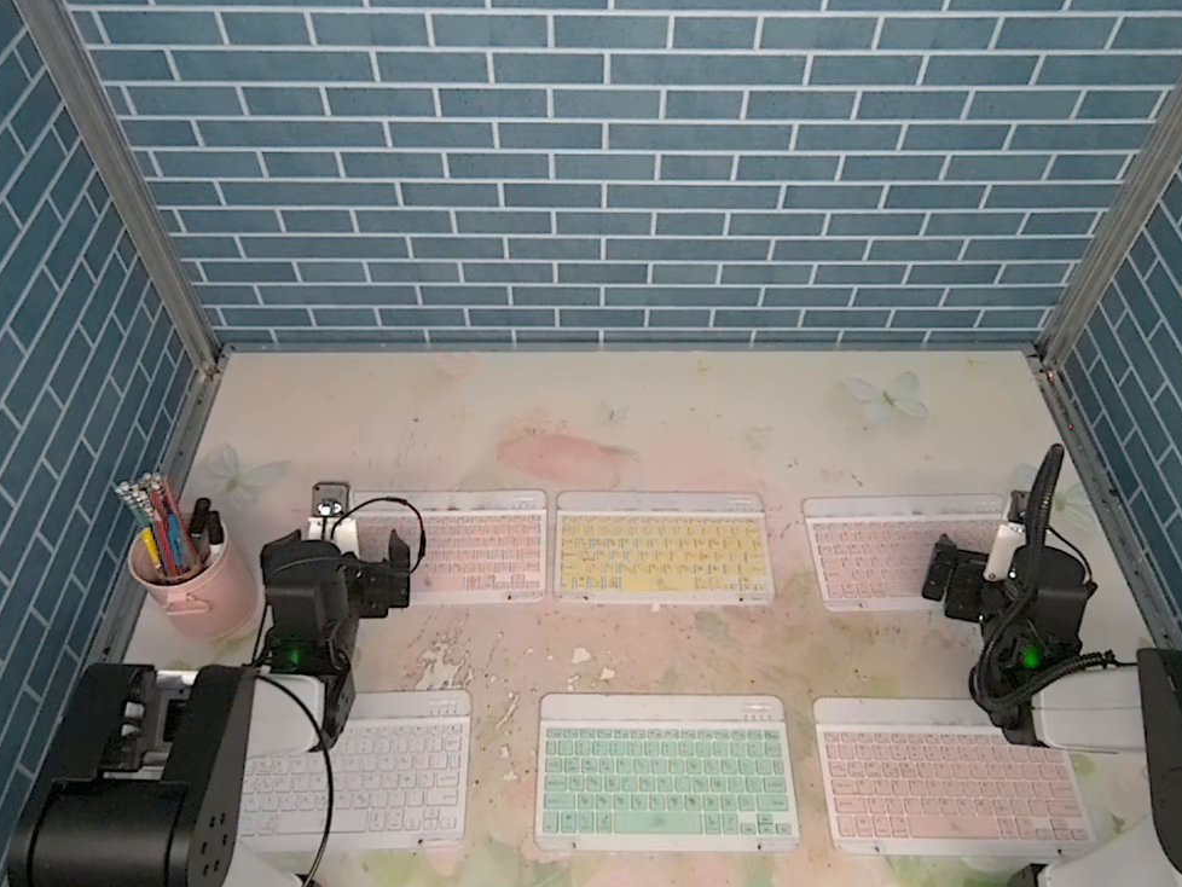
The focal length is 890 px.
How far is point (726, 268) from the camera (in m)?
1.17
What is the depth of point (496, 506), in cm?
106.0
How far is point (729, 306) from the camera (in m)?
1.22
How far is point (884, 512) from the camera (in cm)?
106.1
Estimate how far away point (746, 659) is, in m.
0.95
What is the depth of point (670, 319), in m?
1.24
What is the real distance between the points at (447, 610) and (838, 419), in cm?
55.7
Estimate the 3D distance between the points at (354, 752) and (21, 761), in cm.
32.7
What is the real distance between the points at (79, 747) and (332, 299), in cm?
81.4
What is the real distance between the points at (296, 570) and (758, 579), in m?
0.52
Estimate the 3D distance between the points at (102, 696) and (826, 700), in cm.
67.5
